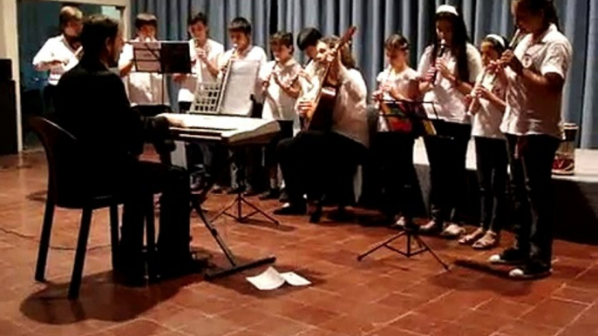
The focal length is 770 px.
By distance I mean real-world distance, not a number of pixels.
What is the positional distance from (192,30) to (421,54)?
199 cm

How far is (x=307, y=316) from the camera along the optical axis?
3422 millimetres

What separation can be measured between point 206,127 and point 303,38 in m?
1.71

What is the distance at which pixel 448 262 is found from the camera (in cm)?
427

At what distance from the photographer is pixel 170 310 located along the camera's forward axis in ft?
11.5

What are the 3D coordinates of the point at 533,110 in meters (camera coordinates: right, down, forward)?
(1.15, -0.28, 3.75)

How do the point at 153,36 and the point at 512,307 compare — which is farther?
the point at 153,36

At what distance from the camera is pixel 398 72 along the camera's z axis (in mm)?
5074

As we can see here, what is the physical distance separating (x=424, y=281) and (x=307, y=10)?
13.9 ft

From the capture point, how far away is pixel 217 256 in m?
4.41

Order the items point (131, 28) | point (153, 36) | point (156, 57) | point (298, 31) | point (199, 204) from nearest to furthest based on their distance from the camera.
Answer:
point (199, 204), point (156, 57), point (153, 36), point (298, 31), point (131, 28)

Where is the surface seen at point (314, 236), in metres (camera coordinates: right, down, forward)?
(0.10, 0.44, 4.89)

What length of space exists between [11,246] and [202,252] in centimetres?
115

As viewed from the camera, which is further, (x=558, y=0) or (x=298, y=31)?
(x=298, y=31)

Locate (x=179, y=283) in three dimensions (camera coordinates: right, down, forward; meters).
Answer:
(-0.61, 0.59, 3.90)

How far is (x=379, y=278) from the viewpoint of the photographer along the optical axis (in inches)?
157

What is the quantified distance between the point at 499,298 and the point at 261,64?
291 cm

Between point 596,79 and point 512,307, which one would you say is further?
point 596,79

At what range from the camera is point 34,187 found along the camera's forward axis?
6.44m

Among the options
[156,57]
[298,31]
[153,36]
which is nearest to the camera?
[156,57]

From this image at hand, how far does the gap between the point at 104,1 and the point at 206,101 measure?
16.5 feet

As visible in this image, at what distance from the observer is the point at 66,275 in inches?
157

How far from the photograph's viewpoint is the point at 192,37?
21.6 feet
